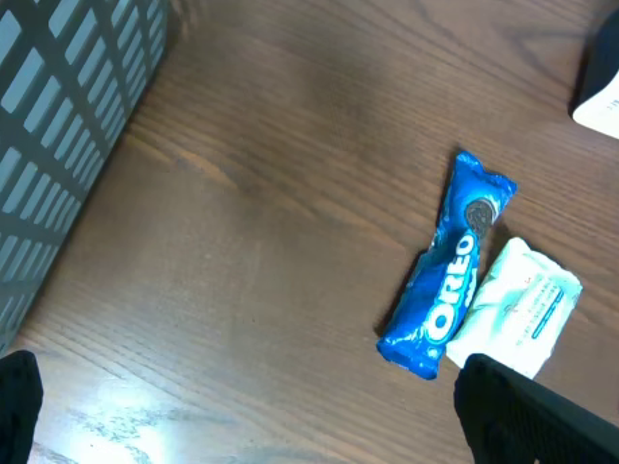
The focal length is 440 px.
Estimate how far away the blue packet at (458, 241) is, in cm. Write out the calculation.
Physical size ≈ 17.9 cm
Edges: (405, 367), (487, 173)
Size in pixels = √((487 - 405)² + (367 - 173)²) = 211 px
Distance = focal length × physical size / size in pixels = 440 × 17.9 / 211 = 37.3 cm
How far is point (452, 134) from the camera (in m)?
0.409
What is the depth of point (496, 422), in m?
0.082
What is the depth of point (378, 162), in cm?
39.7
